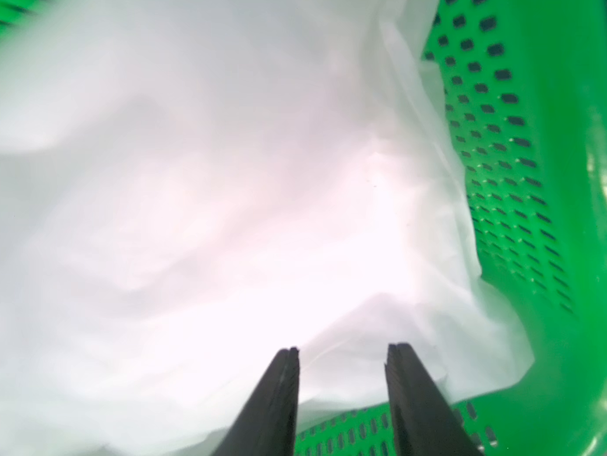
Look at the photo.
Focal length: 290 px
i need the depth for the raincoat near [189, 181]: 13.7 centimetres
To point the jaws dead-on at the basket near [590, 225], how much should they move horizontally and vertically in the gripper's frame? 7.9 centimetres right, 4.0 centimetres up
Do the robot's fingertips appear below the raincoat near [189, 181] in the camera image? yes
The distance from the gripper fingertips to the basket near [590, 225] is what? 9.2 centimetres
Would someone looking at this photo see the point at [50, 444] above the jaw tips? no
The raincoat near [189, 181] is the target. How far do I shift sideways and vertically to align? 7.3 centimetres left, 3.7 centimetres up
